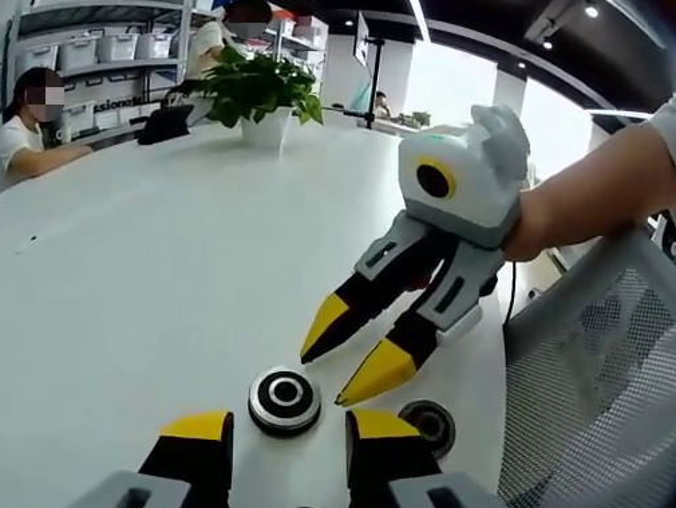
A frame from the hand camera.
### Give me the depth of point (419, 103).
416.7 cm

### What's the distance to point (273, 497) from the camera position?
10.3 cm

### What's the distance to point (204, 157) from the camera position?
62.3 cm

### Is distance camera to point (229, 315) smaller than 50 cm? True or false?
True

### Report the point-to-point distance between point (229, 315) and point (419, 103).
495.9 cm

